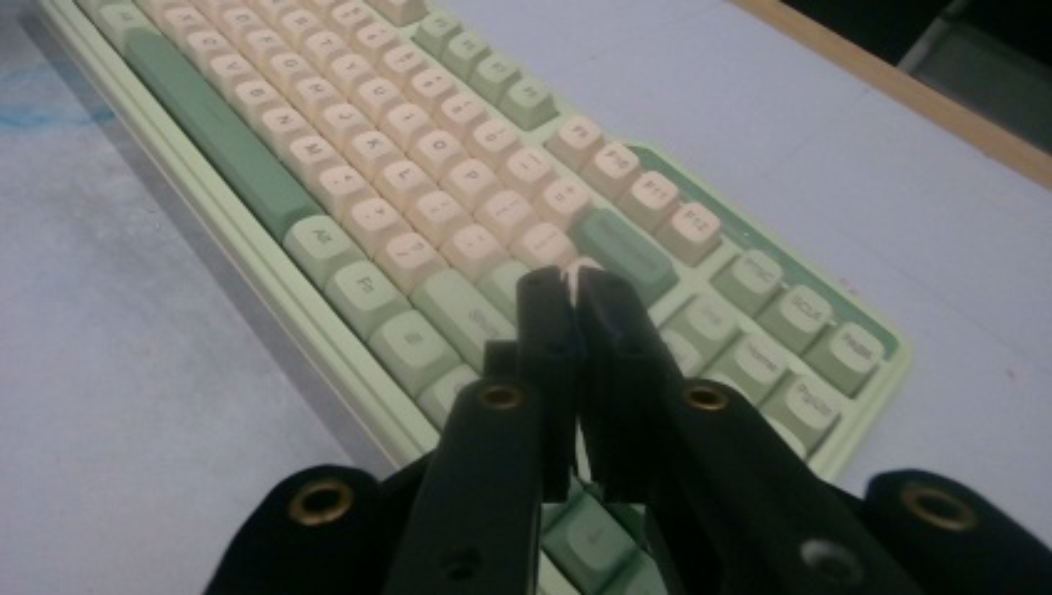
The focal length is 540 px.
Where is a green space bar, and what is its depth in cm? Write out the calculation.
Pixel: (254, 172)
Edge pixels: (199, 145), (235, 114)
Span in pixels = √((235 - 199)² + (145 - 114)²) = 48 px
Actual span ≈ 1.7 cm
Depth = focal length × actual span / span in pixels = 540 × 1.7 / 48 = 19.1 cm
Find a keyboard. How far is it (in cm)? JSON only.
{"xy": [388, 169], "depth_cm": 18.9}
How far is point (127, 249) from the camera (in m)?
0.187
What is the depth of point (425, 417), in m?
0.151
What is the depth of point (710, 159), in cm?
27.6
